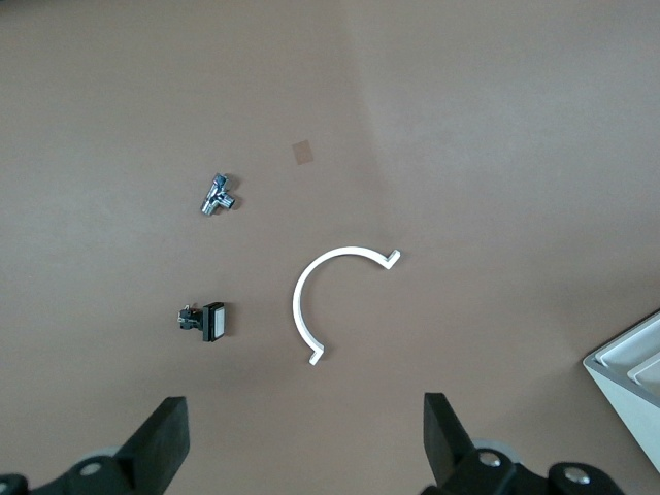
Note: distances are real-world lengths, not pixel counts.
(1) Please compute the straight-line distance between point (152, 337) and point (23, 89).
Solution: roughly 39.3 centimeters
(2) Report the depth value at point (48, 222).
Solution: Its depth is about 57.1 centimeters.
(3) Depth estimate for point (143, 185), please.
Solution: 56.2 centimeters.
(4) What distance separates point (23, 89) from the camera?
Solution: About 55.5 centimeters from the camera.
